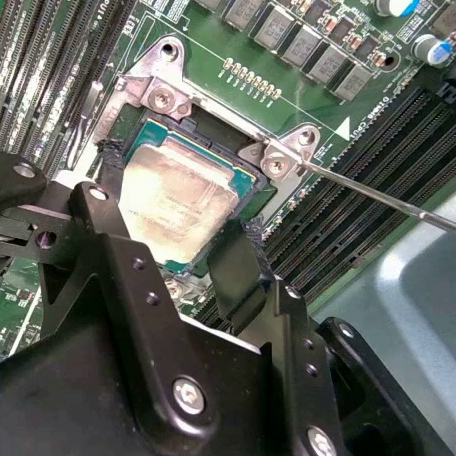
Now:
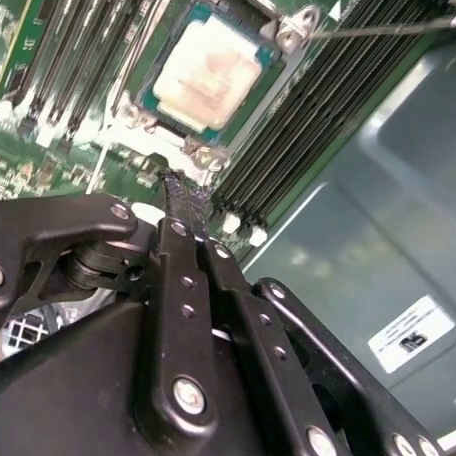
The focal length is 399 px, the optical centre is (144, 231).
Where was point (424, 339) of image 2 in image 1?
out of view
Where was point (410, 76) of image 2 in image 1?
[451, 205]
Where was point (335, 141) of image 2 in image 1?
[345, 275]
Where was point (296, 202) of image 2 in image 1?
hidden
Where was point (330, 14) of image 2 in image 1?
[336, 133]
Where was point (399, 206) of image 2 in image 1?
[422, 411]
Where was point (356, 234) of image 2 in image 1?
hidden
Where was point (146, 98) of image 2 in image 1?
hidden
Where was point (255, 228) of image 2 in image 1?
hidden
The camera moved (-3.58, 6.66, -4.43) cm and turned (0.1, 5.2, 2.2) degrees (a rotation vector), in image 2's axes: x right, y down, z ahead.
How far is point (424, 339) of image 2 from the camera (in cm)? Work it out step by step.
In image 1: out of view, so can't triangulate
Depth: about 14.6 cm
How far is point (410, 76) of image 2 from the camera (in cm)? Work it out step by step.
In image 1: (451, 205)
Lens distortion: too large to triangulate
Depth: about 20.3 cm
